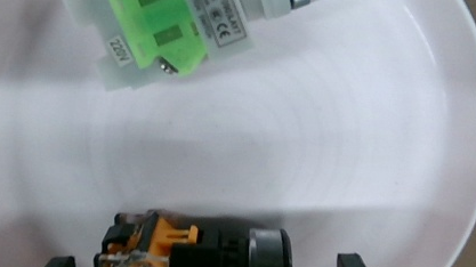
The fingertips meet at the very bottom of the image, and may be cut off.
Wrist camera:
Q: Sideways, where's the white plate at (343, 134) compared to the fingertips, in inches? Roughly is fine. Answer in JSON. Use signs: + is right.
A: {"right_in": 2}
